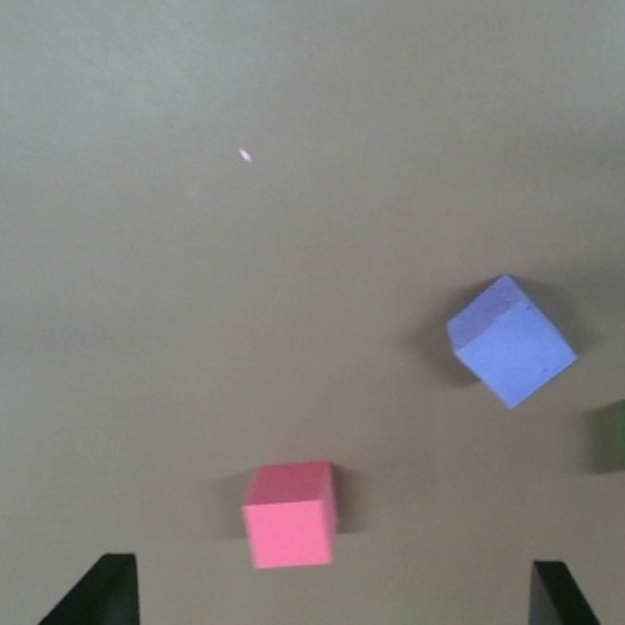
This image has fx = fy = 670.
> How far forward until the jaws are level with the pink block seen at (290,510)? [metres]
0.341 m
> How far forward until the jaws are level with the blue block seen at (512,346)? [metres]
0.300 m
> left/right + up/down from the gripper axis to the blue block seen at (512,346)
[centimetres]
right 10.3 cm, up 3.2 cm
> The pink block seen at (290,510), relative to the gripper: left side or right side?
left
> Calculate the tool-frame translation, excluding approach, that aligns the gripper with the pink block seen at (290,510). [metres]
left 0.057 m, down 0.098 m
